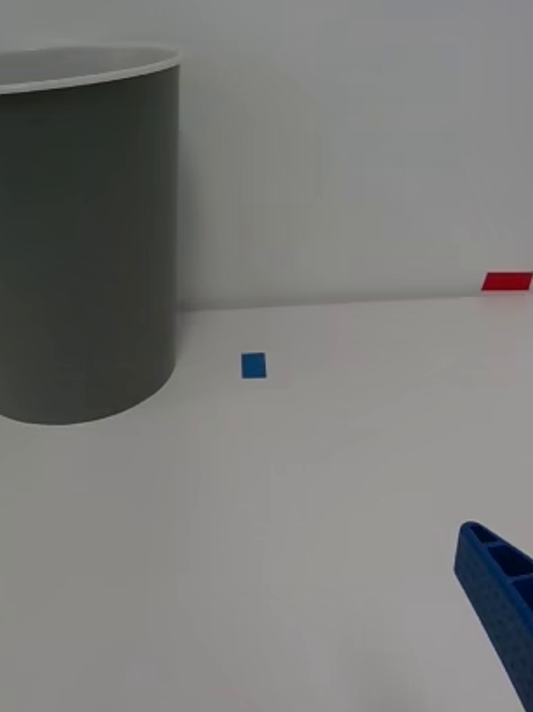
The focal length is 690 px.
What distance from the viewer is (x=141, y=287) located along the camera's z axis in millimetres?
456

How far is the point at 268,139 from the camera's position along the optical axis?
0.561 metres

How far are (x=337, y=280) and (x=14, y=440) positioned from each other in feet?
1.036

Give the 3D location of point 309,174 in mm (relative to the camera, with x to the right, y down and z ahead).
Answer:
(35, -152, 577)

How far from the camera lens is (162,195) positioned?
0.437 metres

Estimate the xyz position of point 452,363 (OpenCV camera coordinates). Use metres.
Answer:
(0.138, 0.006, 0.527)

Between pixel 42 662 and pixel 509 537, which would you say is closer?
pixel 42 662

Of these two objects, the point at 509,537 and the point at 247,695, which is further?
the point at 509,537

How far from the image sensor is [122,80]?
36.4 cm

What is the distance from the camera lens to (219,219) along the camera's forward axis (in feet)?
1.971

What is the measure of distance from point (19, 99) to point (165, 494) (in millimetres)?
241

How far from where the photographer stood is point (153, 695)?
0.987 ft

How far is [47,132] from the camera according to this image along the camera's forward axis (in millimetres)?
367

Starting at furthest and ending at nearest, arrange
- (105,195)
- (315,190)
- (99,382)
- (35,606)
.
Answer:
(315,190) > (99,382) > (105,195) > (35,606)

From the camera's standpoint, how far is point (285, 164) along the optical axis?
22.53 inches

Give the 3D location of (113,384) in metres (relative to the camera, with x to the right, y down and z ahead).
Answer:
(-0.109, 0.020, 0.481)

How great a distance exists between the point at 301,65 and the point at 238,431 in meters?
0.286

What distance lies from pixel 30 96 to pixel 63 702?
301 millimetres

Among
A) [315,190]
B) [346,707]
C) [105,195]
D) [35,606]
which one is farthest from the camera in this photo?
[315,190]

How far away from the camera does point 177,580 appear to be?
0.356 meters

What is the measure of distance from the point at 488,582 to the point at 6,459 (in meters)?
0.385

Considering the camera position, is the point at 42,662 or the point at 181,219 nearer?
the point at 42,662

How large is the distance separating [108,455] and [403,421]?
198mm
